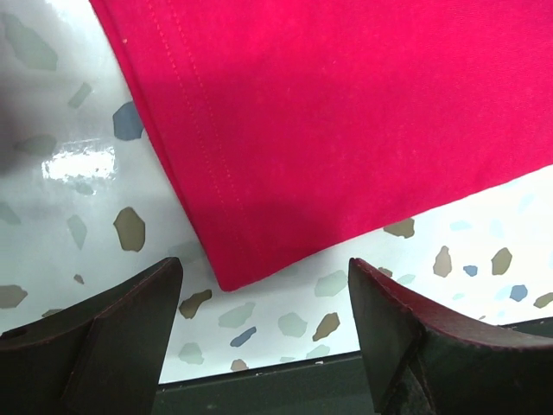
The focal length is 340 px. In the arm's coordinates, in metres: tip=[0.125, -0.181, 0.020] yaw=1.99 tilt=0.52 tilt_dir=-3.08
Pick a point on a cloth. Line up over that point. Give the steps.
Cloth: pixel (309, 124)
Spot straight below the gripper: (260, 255)
Gap right in the picture: about 0.022 m
Gap up in the picture: about 0.059 m
Picture right, in the arm's axes = (cos(yaw), sin(yaw)) = (cos(1.99), sin(1.99)) = (-0.407, 0.913)
Picture up, in the arm's axes = (-sin(yaw), cos(yaw)) = (-0.913, -0.407)
Move = gap right * picture right + gap up * picture up = 0.022 * (-0.407, 0.913) + 0.059 * (-0.913, -0.407) = (-0.063, -0.004) m
New position = tip + move = (0.125, -0.181) + (-0.063, -0.004) = (0.062, -0.185) m
Length of the move = sqrt((-0.063)^2 + (-0.004)^2) = 0.063 m
Lined up before moving (within 0.02 m)? 0.063 >= 0.02, so no
